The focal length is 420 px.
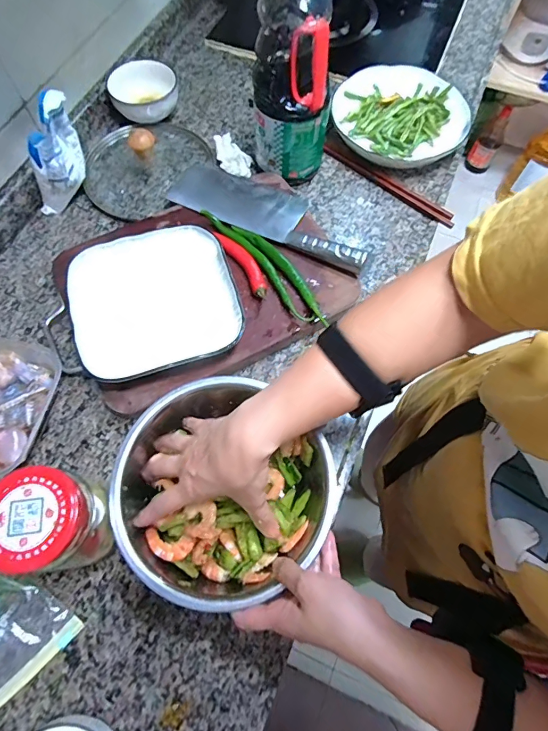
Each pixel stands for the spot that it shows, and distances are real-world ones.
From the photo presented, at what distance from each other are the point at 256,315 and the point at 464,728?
1.426 feet

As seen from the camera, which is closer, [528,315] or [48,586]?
[528,315]

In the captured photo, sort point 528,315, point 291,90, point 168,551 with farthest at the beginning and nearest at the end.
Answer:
1. point 291,90
2. point 168,551
3. point 528,315

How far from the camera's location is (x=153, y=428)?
0.485m

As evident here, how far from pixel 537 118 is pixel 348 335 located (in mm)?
1833

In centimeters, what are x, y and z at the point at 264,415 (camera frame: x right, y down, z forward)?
(-0.7, 4.0, 33.2)

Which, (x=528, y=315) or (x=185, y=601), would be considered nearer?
(x=528, y=315)

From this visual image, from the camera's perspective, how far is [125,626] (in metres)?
0.432

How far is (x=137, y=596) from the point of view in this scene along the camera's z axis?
17.47 inches

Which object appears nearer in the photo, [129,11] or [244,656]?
[244,656]

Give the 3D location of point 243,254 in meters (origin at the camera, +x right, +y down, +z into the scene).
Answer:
(-0.042, -0.151, 0.568)

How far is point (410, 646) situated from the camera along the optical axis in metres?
0.311

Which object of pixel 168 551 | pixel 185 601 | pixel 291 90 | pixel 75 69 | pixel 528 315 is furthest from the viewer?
pixel 75 69

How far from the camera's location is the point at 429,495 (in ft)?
1.590

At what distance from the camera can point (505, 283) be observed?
255 millimetres

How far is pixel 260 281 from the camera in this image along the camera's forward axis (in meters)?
0.547

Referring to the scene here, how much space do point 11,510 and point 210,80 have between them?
79.2 cm

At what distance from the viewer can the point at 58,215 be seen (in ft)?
2.111

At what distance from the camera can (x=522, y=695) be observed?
0.293m

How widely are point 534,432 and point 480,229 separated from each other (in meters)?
0.137

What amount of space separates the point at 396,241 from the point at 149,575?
542 millimetres

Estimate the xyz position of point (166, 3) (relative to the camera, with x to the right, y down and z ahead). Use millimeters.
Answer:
(-200, -675, 778)

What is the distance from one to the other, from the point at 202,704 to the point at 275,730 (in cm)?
85.8
